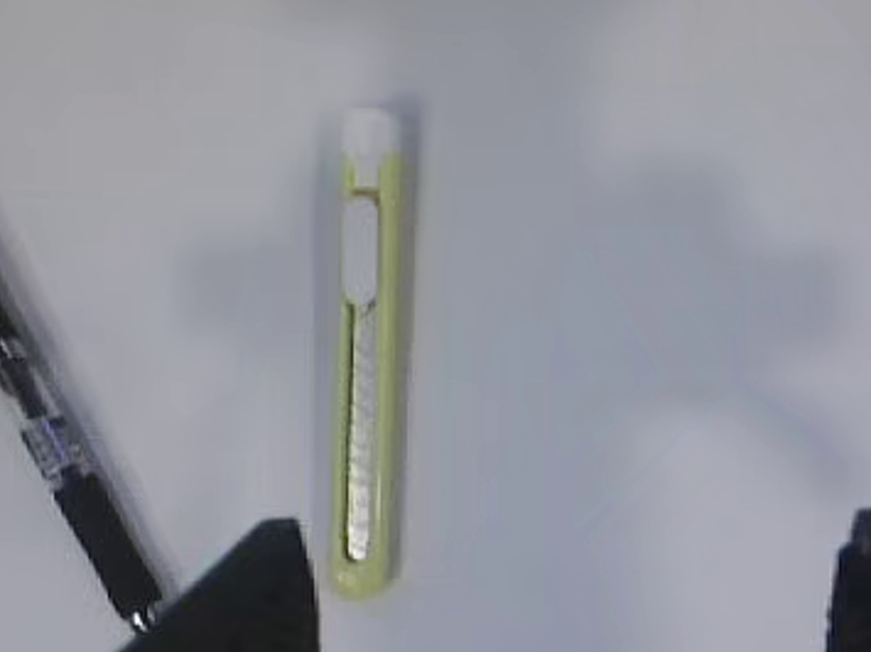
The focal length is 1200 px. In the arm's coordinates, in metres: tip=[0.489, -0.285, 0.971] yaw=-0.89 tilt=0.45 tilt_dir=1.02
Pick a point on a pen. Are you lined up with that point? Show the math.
Pen: at (60, 452)
Spot straight below the gripper: (670, 397)
Gap right in the picture: about -0.156 m
Gap up in the picture: about -0.013 m
Picture right, in the arm's axes = (cos(yaw), sin(yaw)) = (cos(-0.89), sin(-0.89)) = (0.629, -0.777)
Picture up, in the arm's axes = (-sin(yaw), cos(yaw)) = (0.777, 0.629)
Move = gap right * picture right + gap up * picture up = -0.156 * (0.629, -0.777) + (-0.013) * (0.777, 0.629) = (-0.108, 0.113) m
Goal = tip + move = (0.489, -0.285) + (-0.108, 0.113) = (0.381, -0.172) m
Distance to move = sqrt((-0.108)^2 + 0.113^2) = 0.156 m
Lined up (within 0.02 m)? 0.156 >= 0.02, so no
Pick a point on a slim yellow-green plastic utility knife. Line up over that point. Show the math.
Slim yellow-green plastic utility knife: at (369, 386)
Spot straight below the gripper: (670, 397)
Gap right in the picture: about -0.076 m
Gap up in the picture: about 0.003 m
Picture right, in the arm's axes = (cos(yaw), sin(yaw)) = (cos(-0.89), sin(-0.89)) = (0.629, -0.777)
Picture up, in the arm's axes = (-sin(yaw), cos(yaw)) = (0.777, 0.629)
Move = gap right * picture right + gap up * picture up = -0.076 * (0.629, -0.777) + 0.003 * (0.777, 0.629) = (-0.045, 0.061) m
Goal = tip + move = (0.489, -0.285) + (-0.045, 0.061) = (0.444, -0.224) m
Distance to move = sqrt((-0.045)^2 + 0.061^2) = 0.076 m
Lined up to begin with (within 0.02 m)? 0.076 >= 0.02, so no
